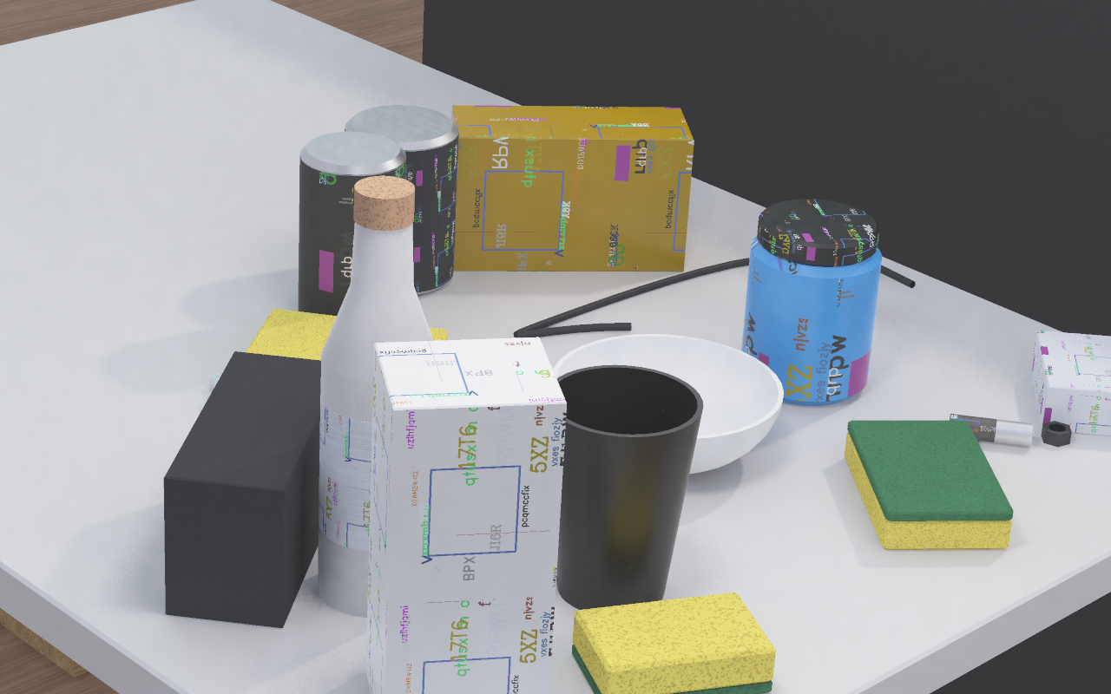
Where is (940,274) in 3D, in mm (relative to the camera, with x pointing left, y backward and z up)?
(-305, -2119, 57)

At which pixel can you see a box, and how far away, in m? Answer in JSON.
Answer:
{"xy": [571, 188], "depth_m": 1.782}

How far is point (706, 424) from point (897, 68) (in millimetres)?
582

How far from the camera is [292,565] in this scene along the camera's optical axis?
139.1cm

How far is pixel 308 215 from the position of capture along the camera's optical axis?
5.445ft

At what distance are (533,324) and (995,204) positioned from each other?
1.640 ft

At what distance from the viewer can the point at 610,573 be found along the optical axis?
55.00 inches

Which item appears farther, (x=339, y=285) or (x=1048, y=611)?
(x=339, y=285)

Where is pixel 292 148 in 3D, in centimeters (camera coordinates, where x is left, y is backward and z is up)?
(19.5, -198.4, 14.7)

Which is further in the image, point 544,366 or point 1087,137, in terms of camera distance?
point 1087,137

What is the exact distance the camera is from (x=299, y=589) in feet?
4.651

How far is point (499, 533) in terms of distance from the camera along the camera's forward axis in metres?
1.248

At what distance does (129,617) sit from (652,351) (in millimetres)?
393

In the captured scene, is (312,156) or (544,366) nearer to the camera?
(544,366)

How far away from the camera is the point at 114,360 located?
1653 millimetres

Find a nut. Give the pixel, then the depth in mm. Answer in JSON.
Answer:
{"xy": [1056, 434], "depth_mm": 1611}

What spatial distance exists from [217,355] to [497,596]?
457 mm

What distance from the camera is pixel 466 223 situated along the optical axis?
1785mm

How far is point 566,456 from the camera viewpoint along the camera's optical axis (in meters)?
1.374
